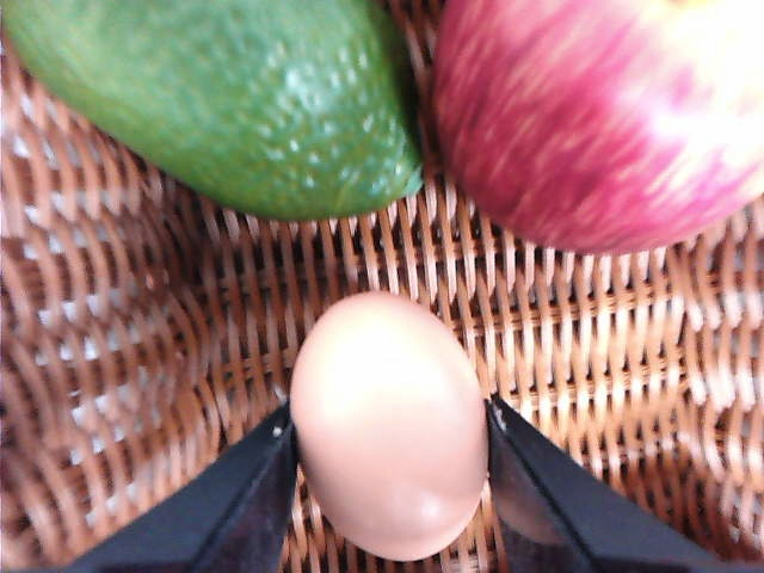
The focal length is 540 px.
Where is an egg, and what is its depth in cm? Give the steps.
Position in the image: (388, 406)
Edge pixels: (298, 445), (483, 407)
Size in the image = √((483 − 298)² + (445 − 407)²) = 189 px
True size ≈ 3.9 cm
Depth = focal length × true size / size in the image = 540 × 3.9 / 189 = 11.1 cm
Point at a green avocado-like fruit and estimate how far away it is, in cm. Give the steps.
Position in the image: (275, 104)
Edge pixels: (78, 109), (414, 109)
Size in the image = 414 − 78 = 336 px
True size ≈ 6.0 cm
Depth = focal length × true size / size in the image = 540 × 6.0 / 336 = 9.6 cm
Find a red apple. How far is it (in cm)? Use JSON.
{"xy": [601, 122], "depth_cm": 7.6}
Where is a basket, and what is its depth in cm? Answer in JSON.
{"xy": [160, 309], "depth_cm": 13.4}
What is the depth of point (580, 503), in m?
0.081
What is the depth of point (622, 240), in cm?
9.6
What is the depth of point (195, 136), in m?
0.093
